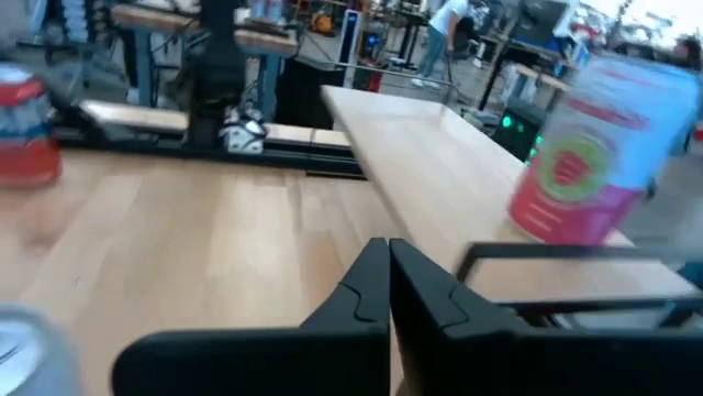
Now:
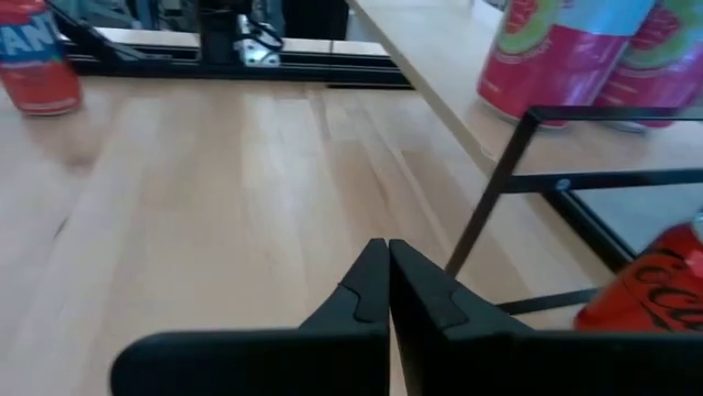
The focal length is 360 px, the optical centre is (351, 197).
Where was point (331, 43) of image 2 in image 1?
[313, 132]
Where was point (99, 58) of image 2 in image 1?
[85, 136]
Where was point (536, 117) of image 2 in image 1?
[478, 252]
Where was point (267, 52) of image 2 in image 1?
[251, 138]
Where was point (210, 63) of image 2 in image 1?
[194, 146]
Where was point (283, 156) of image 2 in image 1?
[254, 243]
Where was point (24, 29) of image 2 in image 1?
[15, 110]
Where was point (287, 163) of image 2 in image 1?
[256, 250]
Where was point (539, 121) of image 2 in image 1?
[480, 255]
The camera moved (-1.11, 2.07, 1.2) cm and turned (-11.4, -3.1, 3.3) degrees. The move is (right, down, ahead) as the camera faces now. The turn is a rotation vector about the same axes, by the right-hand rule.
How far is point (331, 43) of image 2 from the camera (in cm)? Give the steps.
Same point in image 1: (313, 132)
Lens distortion: small
Without the rotation = (313, 132) rotated by (11.4, 3.1, -3.3) degrees = (325, 57)
Shift in y = 57 - 43 = 14 px
Pixels from centre = 57 - 197 = -140 px
Depth = (focal length * move down - pixels from centre * move ahead) / shift = (360 * 2.07 - (-140) * 1.2) / 14 = (745.2 - (-168)) / 14 = 913.2 / 14 = 65.2 cm
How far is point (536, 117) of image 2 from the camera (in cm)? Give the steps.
Same point in image 1: (478, 252)
Lens distortion: small
Without the rotation = (478, 252) rotated by (11.4, 3.1, -3.3) degrees = (500, 172)
Shift in y = 172 - 117 = 55 px
Pixels from centre = 172 - 197 = -25 px
Depth = (focal length * move down - pixels from centre * move ahead) / shift = (360 * 2.07 - (-25) * 1.2) / 55 = (745.2 - (-30)) / 55 = 775.2 / 55 = 14.1 cm
